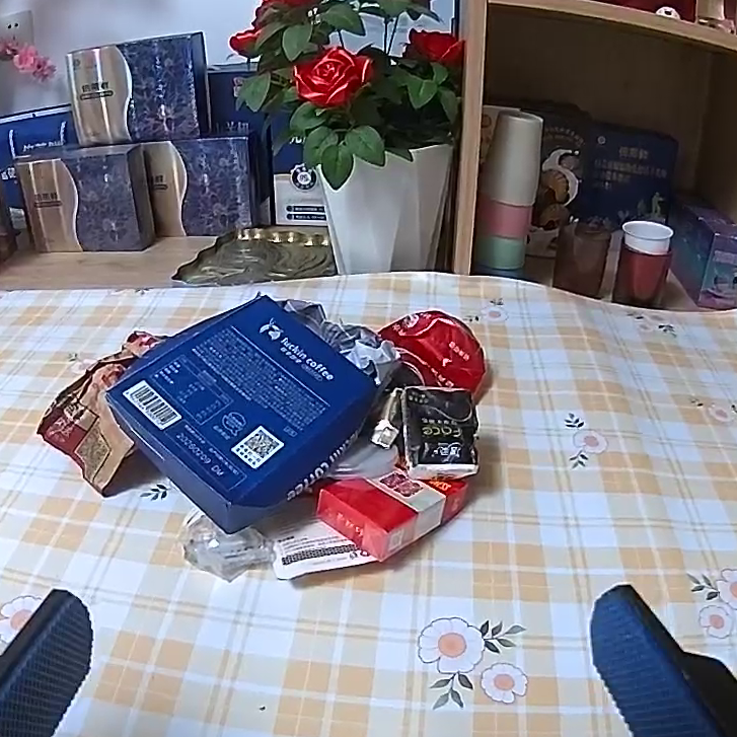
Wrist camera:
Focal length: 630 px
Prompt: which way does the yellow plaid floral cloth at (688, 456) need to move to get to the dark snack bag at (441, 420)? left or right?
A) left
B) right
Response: A

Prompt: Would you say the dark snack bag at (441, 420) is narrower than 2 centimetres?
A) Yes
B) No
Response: B

